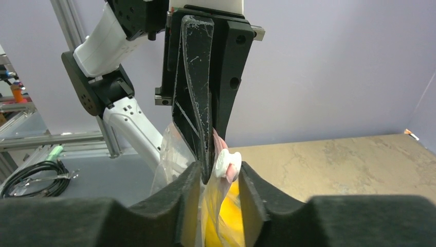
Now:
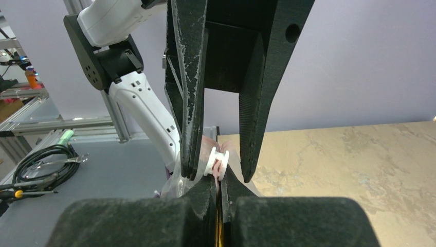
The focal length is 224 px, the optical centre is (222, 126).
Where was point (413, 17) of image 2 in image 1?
[380, 42]
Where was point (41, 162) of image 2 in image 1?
[30, 179]
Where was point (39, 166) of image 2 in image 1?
[27, 183]
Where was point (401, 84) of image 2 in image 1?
[374, 100]
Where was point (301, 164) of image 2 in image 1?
[286, 177]
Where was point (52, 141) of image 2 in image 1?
[40, 157]
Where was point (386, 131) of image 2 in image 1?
[363, 144]
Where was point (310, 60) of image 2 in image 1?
[293, 79]
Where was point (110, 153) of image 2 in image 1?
[101, 168]
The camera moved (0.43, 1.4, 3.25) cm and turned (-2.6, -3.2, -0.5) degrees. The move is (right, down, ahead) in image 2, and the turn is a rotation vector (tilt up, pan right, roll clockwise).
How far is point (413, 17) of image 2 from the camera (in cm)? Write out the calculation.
Match in image 1: (380, 42)
Lens distortion: small
Without the rotation = (380, 42) rotated by (2.6, 3.2, 0.5) degrees = (404, 28)
Parallax in y = 28 - 17 = 11 px
Pixels from centre = 28 - 126 = -98 px
Depth = (focal length * move down - pixels from centre * move ahead) / parallax = (224 * 1.4 - (-98) * 3.25) / 11 = (313.6 - (-318.5)) / 11 = 632.1 / 11 = 57.5 cm
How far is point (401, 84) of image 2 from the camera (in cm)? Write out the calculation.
Match in image 1: (374, 100)
Lens distortion: small
Without the rotation = (374, 100) rotated by (2.6, 3.2, 0.5) degrees = (394, 90)
Parallax in x = 394 - 401 = -7 px, too small to triangulate
Depth ~ 67.1 cm
